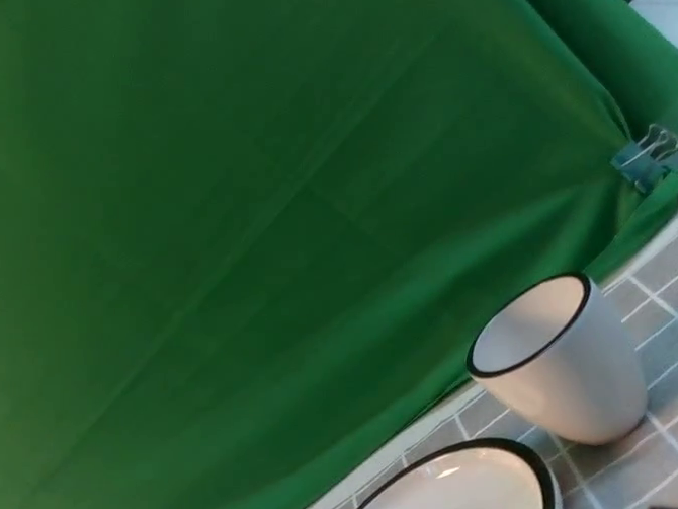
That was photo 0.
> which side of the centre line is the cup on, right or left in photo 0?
Right
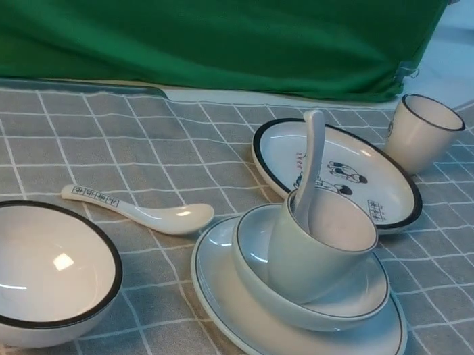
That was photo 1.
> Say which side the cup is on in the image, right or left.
Right
